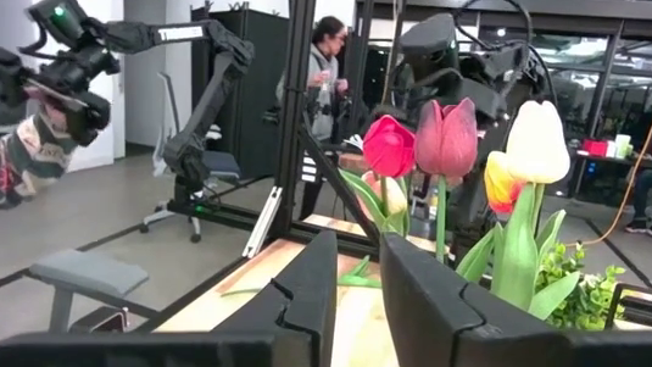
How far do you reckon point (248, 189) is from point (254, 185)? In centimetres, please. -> That's roughly 6.4 centimetres.
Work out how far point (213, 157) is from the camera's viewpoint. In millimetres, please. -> It's roughly 3017 millimetres from the lens.
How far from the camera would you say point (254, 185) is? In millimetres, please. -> The camera is 3642 millimetres from point (254, 185).
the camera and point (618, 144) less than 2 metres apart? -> no
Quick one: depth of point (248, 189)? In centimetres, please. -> It's 362.4 centimetres away.
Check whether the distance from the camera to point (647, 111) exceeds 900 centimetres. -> no
